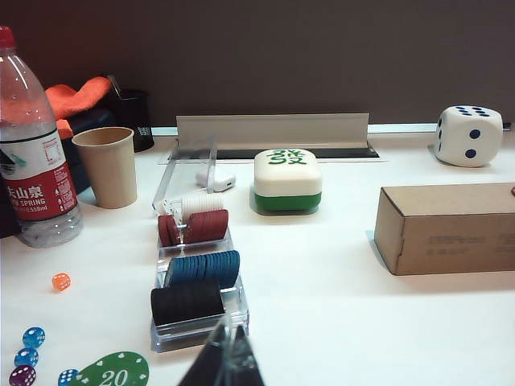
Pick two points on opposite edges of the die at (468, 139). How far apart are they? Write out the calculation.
True size ≈ 10.1 cm
Opposite edges: (465, 166), (472, 106)
Size in pixels = sqrt((472 - 465)^2 + (166 - 106)^2) = 60 px
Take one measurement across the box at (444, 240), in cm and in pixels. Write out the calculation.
True size ≈ 8.8 cm
Opposite edges: (443, 185), (446, 271)
Size in pixels = sqrt((446 - 443)^2 + (271 - 185)^2) = 86 px
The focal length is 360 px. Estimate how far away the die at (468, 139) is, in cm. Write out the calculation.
Depth = focal length * true size / size in pixels = 360 * 10.1 / 60 = 60.6 cm
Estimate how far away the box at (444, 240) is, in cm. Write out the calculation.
Depth = focal length * true size / size in pixels = 360 * 8.8 / 86 = 36.8 cm
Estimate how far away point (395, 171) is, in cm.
58.2
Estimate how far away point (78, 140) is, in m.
0.474
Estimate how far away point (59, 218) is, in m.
0.409
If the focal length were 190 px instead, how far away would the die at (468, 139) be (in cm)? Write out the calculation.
Depth = focal length * true size / size in pixels = 190 * 10.1 / 60 = 32.0 cm
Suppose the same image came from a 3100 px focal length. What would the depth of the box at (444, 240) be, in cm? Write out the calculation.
Depth = focal length * true size / size in pixels = 3100 * 8.8 / 86 = 317.2 cm
